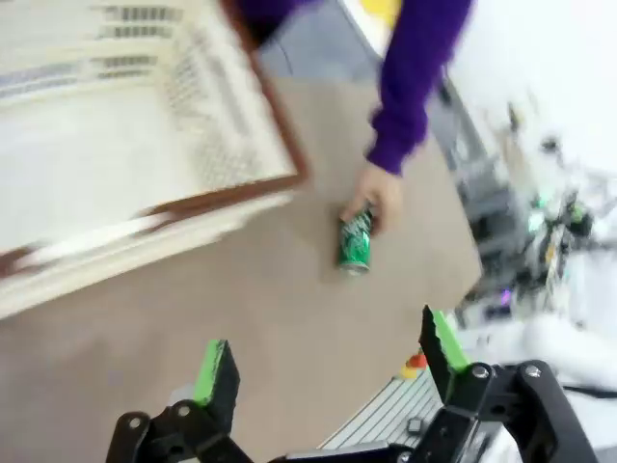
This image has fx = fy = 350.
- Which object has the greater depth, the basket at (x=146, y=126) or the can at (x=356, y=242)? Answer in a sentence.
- Comparing the basket at (x=146, y=126) with the can at (x=356, y=242), the object at greater depth is the can.
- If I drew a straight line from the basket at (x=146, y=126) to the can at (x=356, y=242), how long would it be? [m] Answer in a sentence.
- The basket at (x=146, y=126) and the can at (x=356, y=242) sit about 0.355 metres from each other.
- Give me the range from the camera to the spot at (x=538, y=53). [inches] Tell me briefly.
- The depth of the spot at (x=538, y=53) is 109.4 inches.
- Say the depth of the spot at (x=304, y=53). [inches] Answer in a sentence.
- In this image, the depth of the spot at (x=304, y=53) is roughly 79.1 inches.
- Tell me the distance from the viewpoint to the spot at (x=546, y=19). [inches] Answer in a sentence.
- The distance from the camera to the spot at (x=546, y=19) is 99.0 inches.
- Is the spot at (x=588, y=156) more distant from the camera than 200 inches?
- no
